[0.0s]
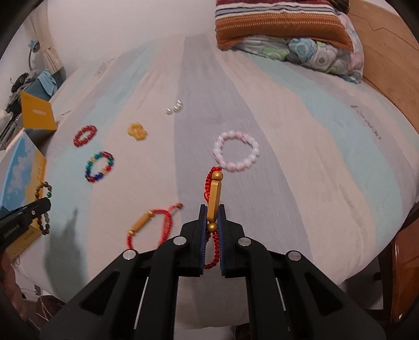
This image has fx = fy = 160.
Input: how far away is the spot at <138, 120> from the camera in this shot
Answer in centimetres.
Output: Roughly 30.5 centimetres.
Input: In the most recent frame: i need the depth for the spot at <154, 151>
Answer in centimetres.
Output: Depth: 25.0 centimetres.
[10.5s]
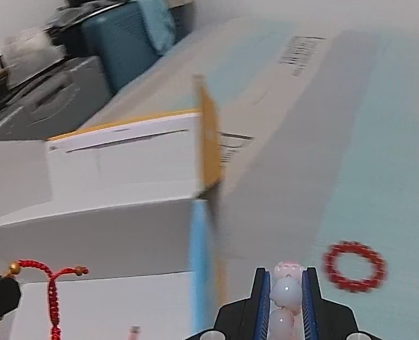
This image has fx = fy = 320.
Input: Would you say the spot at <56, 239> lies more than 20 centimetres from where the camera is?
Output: Yep.
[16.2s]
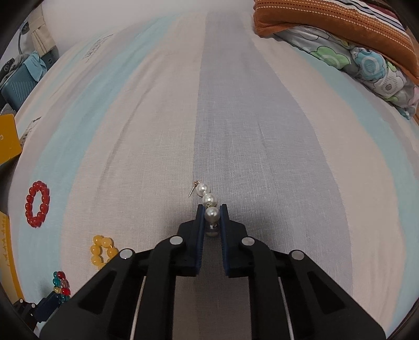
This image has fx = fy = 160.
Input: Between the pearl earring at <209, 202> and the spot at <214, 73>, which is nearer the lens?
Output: That would be the pearl earring at <209, 202>.
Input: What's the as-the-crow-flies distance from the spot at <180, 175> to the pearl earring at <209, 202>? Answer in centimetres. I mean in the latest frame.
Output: Straight line: 3.9 centimetres.
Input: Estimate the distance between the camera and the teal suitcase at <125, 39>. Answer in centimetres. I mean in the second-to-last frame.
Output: I'd say 103.2 centimetres.
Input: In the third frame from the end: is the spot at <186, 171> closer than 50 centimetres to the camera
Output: Yep.
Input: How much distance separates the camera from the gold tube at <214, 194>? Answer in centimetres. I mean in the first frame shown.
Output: 10.7 centimetres or so.
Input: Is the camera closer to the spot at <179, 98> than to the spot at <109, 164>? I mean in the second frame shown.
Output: Nope.
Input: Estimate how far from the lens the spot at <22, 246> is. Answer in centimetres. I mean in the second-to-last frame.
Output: The camera is 37.3 centimetres from the spot at <22, 246>.
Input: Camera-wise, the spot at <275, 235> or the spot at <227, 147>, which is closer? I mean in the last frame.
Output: That's the spot at <275, 235>.
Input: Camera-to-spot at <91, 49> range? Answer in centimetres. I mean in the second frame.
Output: That's 100.4 centimetres.
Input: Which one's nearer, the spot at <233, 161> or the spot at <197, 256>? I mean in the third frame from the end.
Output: The spot at <197, 256> is closer.
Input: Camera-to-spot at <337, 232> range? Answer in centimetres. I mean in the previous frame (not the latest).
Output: That's 38.9 centimetres.
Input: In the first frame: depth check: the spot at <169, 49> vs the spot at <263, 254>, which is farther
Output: The more distant is the spot at <169, 49>.
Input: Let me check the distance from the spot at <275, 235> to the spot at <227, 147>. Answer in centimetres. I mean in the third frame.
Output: I get 9.5 centimetres.
